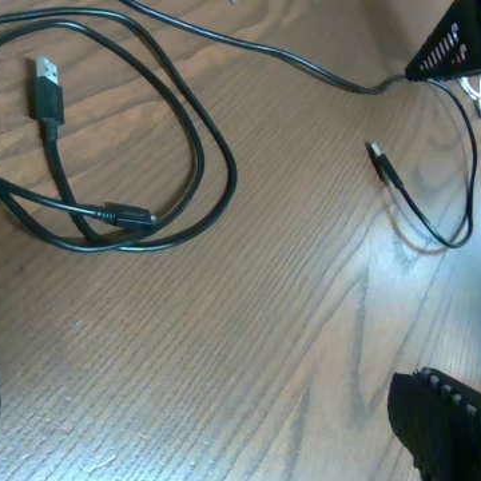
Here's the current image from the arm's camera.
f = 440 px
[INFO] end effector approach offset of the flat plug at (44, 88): 15.6 cm
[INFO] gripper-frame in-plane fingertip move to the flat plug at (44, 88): Left: 7.5 cm, up: 4.5 cm
